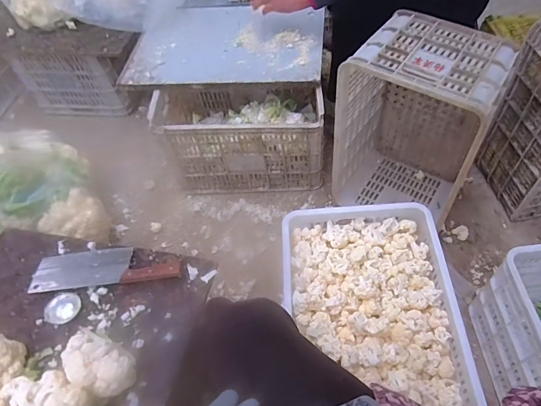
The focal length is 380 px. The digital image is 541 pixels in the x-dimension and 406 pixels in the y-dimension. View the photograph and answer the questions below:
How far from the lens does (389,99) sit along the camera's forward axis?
3.990ft

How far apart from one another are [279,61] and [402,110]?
427 millimetres

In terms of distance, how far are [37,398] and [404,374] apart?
25.05 inches

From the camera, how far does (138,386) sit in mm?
696

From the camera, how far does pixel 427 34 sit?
94.3cm

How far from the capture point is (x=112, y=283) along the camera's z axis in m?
0.84

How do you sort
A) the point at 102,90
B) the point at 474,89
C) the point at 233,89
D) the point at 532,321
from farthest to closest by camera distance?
the point at 102,90, the point at 233,89, the point at 474,89, the point at 532,321

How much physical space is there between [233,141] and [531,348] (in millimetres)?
956

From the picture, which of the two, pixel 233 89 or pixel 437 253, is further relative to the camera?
pixel 233 89

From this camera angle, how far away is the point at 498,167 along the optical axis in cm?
119.4

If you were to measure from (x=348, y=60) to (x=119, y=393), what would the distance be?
814 millimetres

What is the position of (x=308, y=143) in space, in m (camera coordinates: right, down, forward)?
(0.123, -0.180, 1.170)

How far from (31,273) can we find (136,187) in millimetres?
586

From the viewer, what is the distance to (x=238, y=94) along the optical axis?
145.0 centimetres

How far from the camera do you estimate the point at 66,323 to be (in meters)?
0.80

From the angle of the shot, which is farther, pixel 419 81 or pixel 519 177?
pixel 519 177

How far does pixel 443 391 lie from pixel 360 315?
0.22 m

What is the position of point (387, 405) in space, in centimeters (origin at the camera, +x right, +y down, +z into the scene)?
(15.6, 27.0, 46.2)

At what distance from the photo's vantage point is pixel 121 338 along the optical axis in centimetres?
75.6

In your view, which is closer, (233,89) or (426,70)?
(426,70)

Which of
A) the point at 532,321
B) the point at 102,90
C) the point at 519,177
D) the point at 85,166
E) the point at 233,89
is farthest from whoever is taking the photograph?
the point at 102,90

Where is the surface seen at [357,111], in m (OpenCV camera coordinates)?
(0.257, -0.263, 1.089)

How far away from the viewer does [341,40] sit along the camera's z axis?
131.0 cm
